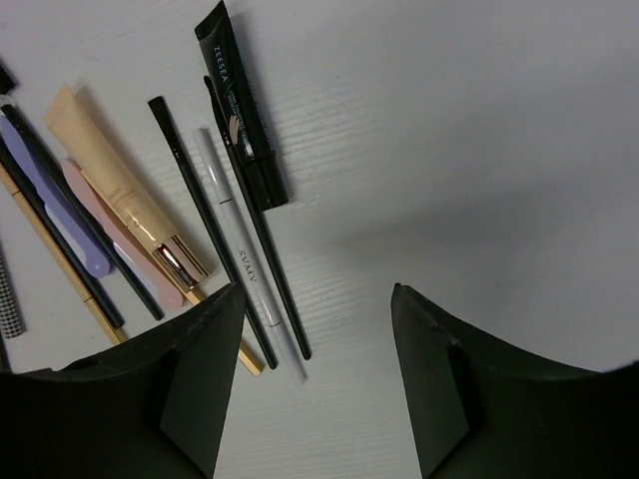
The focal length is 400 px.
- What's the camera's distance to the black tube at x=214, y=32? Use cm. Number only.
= 18
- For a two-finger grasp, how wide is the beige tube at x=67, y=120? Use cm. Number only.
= 2
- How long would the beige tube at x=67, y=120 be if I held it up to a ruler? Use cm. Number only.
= 13
